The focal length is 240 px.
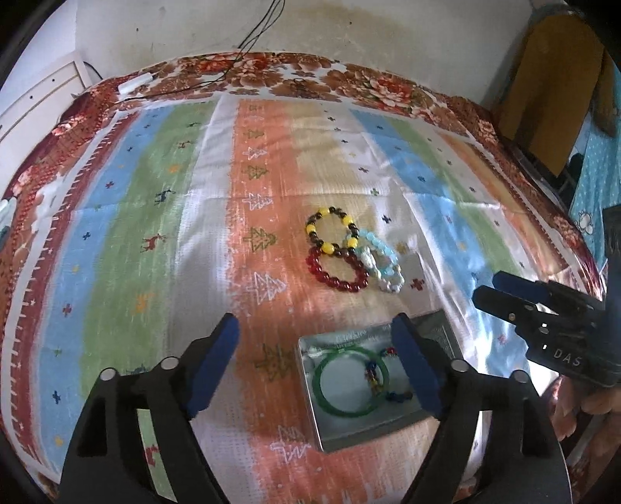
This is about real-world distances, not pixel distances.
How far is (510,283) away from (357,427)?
19.4cm

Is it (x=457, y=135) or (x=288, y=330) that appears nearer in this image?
(x=288, y=330)

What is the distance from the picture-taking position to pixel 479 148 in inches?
29.87

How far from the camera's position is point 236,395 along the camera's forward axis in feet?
0.593

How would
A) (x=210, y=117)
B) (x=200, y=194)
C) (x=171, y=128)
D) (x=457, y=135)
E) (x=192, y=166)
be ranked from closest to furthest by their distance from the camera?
1. (x=200, y=194)
2. (x=192, y=166)
3. (x=171, y=128)
4. (x=210, y=117)
5. (x=457, y=135)

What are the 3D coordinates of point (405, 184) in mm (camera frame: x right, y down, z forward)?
(173, -136, 415)

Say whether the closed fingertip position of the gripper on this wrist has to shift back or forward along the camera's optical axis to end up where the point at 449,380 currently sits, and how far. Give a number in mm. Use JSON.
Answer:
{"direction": "back", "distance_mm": 65}

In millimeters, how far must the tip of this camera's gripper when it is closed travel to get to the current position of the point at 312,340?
44

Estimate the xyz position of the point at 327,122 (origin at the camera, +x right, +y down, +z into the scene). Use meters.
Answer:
(0.031, -0.326, 0.516)

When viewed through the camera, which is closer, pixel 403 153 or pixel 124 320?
pixel 124 320

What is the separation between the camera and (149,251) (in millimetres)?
242

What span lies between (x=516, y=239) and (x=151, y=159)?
0.808 m

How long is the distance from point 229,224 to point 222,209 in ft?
0.102

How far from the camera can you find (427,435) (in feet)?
0.577

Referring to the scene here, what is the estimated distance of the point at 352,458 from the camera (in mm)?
160

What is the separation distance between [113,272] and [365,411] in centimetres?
32.3

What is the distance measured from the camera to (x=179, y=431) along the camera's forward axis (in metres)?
0.043

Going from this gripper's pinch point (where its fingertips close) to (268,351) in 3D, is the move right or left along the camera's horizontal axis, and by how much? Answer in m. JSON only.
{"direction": "left", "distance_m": 0.044}

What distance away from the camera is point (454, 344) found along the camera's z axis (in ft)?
0.582

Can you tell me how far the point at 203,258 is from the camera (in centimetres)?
25.4

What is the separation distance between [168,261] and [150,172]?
199mm

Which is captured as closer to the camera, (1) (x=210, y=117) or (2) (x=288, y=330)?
(2) (x=288, y=330)

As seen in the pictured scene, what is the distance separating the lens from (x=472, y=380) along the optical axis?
6.1 centimetres

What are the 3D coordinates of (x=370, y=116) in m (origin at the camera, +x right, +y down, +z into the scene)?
(0.167, -0.418, 0.610)

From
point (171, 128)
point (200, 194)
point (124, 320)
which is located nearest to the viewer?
point (124, 320)

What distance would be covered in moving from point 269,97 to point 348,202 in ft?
1.496

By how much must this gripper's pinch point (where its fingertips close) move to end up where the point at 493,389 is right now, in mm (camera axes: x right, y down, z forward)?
(63, 12, -75)
